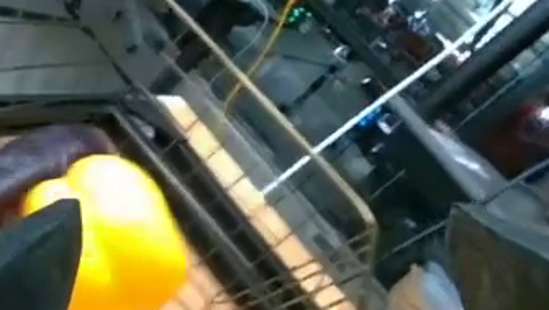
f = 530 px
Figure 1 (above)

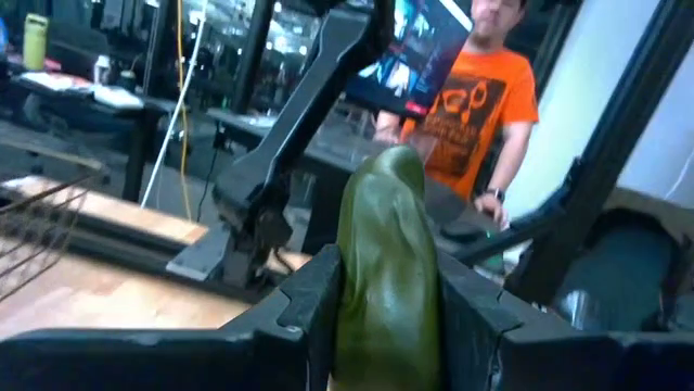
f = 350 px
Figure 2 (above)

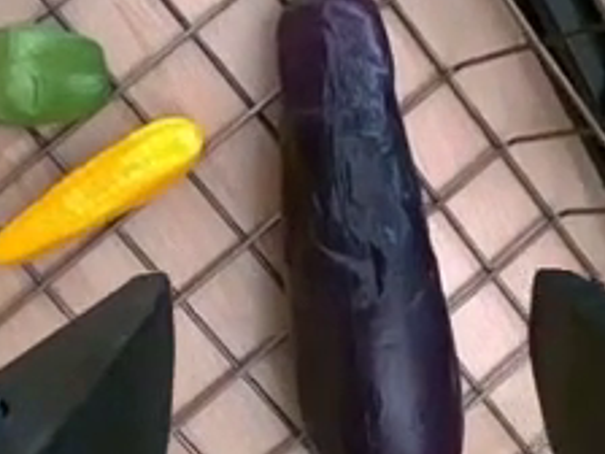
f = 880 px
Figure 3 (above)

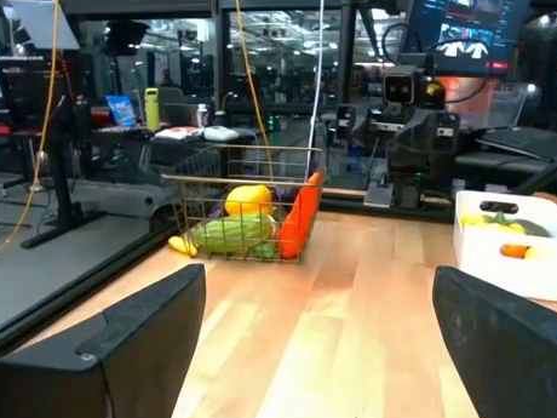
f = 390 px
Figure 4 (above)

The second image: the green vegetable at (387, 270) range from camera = 8.7 cm
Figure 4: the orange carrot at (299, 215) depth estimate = 53.2 cm
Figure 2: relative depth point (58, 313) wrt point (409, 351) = 25.7 cm
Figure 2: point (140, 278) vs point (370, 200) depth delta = 32.1 cm
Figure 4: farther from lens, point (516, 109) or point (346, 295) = point (516, 109)
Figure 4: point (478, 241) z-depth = 47.7 cm
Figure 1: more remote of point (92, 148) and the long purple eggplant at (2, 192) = point (92, 148)
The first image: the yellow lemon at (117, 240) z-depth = 22.2 cm
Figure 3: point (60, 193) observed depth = 22.1 cm
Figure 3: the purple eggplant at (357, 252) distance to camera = 22.2 cm
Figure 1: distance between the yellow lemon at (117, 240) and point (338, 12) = 312.8 cm
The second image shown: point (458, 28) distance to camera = 117.5 cm
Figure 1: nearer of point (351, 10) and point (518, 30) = point (518, 30)
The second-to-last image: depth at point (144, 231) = 24.7 cm
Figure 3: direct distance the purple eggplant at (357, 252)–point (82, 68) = 8.3 cm
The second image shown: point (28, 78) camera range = 144.7 cm
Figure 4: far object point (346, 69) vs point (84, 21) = point (84, 21)
